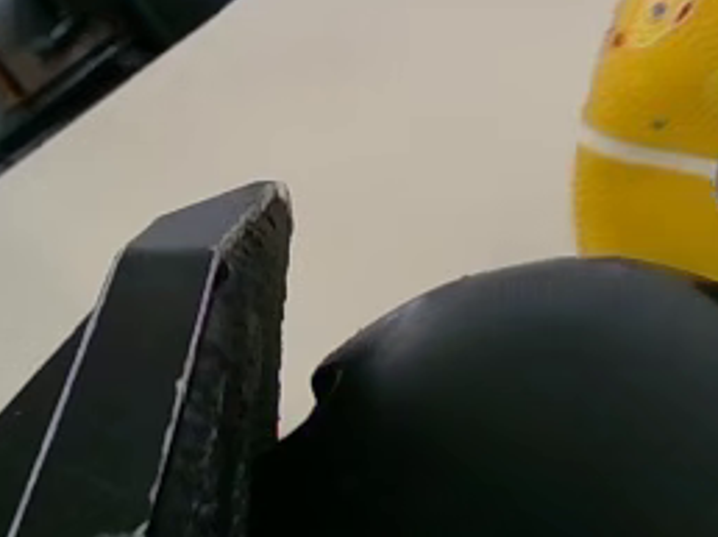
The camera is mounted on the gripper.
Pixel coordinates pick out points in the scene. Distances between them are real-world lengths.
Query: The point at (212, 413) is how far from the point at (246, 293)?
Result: 0.5 in
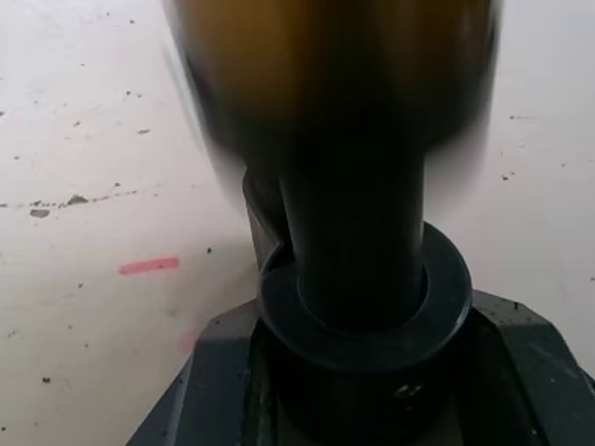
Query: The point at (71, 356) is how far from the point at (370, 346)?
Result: 2.3 in
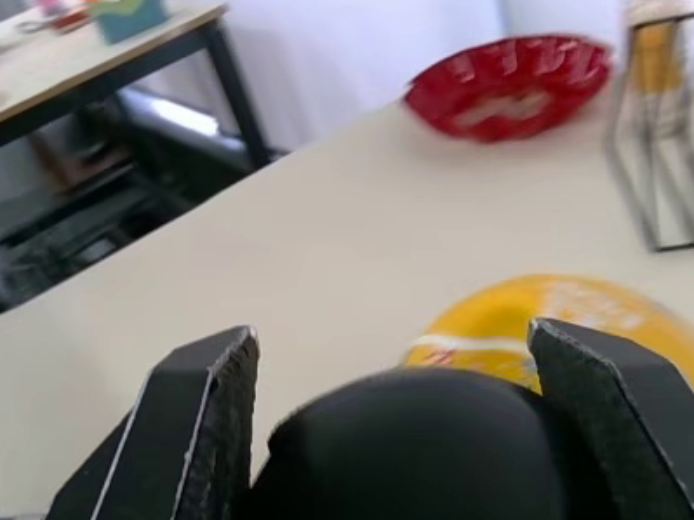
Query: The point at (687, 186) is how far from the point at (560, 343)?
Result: 22.7 in
